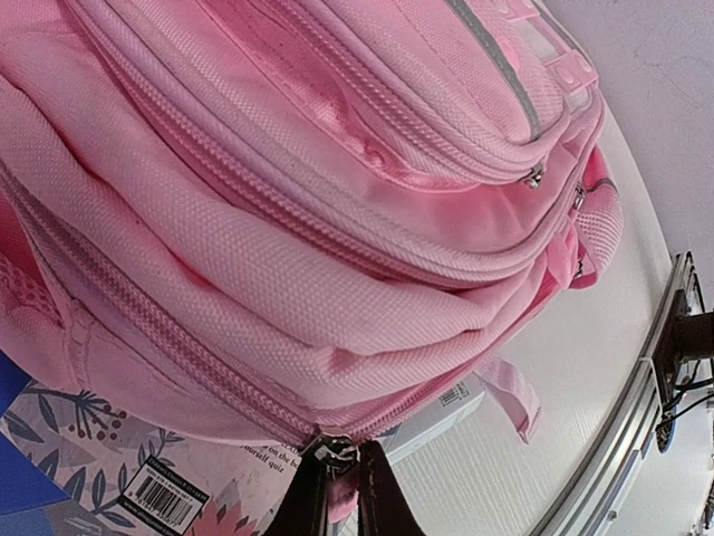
Q: Is the surface at (378, 99) more distant from the camera than 4 centimetres?
A: Yes.
Q: Quick one: the surface at (261, 288) or the surface at (488, 434), which is farther out from the camera?
A: The surface at (488, 434), it's more distant.
Q: Please identify which of the surface at (549, 344) and the surface at (252, 228) is nearest the camera.
A: The surface at (252, 228) is nearer.
Q: How far is the surface at (305, 30) from me, looking through this camera?
A: Roughly 8 centimetres.
